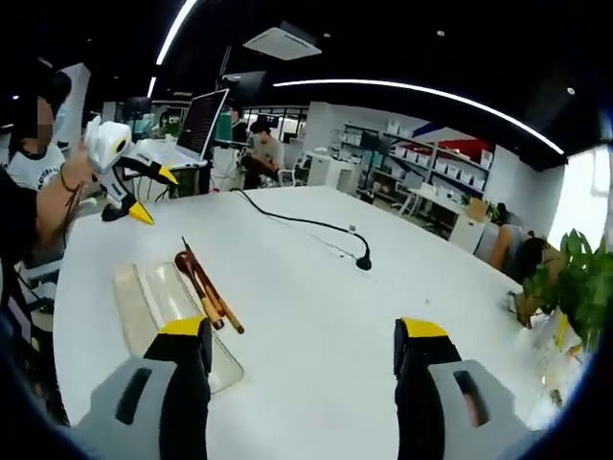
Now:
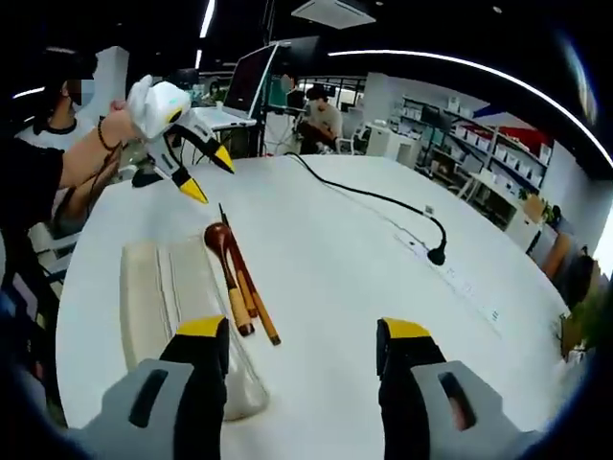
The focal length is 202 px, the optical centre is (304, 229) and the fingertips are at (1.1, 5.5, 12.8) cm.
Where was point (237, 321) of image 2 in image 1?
[210, 319]
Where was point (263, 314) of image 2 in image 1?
[229, 313]
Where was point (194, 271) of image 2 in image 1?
[172, 288]
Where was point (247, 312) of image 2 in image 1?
[217, 313]
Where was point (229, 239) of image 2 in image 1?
[194, 263]
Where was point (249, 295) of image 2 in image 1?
[216, 301]
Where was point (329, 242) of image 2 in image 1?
[273, 261]
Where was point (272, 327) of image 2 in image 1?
[236, 321]
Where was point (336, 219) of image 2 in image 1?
[277, 244]
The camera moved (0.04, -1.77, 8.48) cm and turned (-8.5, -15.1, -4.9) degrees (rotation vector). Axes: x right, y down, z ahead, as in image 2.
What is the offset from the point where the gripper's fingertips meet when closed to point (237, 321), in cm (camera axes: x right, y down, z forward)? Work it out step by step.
In image 1: (210, 319)
Lens distortion: too large to triangulate
Depth ≈ 17.5 cm
Right of the camera ≈ -6.6 cm
Down from the camera ≈ 9.1 cm
Offset = (right, down, depth) − fingertips = (-6.6, 9.1, 17.5) − (1.1, 5.5, 12.8) = (-7.7, 3.6, 4.7) cm
Between the fingers? no
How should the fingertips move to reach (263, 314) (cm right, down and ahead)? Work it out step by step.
In image 1: (229, 313)
Lens distortion: too large to triangulate
Depth ≈ 18.7 cm
Right of the camera ≈ -4.1 cm
Down from the camera ≈ 8.6 cm
Offset = (right, down, depth) − fingertips = (-4.1, 8.6, 18.7) − (1.1, 5.5, 12.8) = (-5.2, 3.1, 5.9) cm
Between the fingers? no
